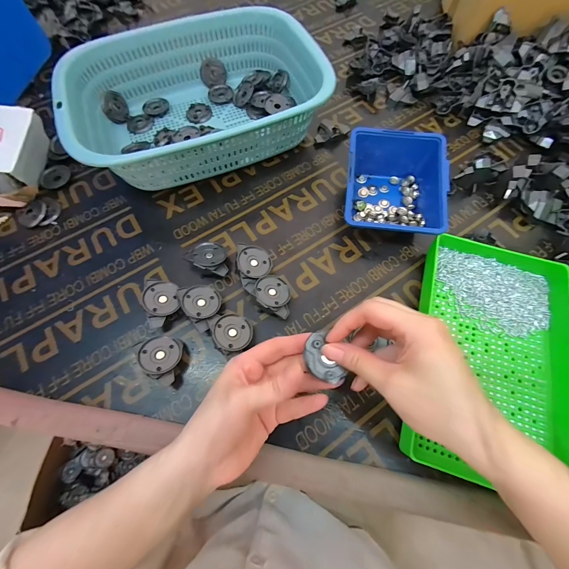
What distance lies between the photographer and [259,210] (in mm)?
390

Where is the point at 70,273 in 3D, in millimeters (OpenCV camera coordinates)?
(-277, -16, 362)

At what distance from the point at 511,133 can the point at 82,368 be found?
69.1cm

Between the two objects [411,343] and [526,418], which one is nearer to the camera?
[411,343]

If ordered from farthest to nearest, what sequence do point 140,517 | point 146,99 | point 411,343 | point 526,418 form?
point 146,99 > point 526,418 > point 140,517 > point 411,343

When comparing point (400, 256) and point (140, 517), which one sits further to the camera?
point (400, 256)

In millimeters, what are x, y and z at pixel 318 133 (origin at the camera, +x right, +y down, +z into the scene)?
(56, -246, 437)

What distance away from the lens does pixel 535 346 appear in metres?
0.302

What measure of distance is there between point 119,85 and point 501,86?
591 mm

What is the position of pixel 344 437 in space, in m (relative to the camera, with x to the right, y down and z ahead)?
(0.062, 0.156, 0.288)

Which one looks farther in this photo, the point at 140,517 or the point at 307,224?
the point at 307,224

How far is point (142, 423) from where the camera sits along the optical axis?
11.56 inches

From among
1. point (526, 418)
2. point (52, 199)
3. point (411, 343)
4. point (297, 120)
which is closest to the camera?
point (411, 343)

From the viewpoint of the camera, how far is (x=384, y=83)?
48.0 cm

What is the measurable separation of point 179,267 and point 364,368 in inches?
10.56

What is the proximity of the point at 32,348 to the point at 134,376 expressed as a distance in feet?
0.427

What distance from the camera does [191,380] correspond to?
1.017ft

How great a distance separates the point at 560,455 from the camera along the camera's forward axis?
0.851ft

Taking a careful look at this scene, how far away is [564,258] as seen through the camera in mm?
345

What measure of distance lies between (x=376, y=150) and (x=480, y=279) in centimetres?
25.2

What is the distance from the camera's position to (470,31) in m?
0.477

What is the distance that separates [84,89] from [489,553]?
1352mm

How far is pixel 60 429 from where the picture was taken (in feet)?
0.954
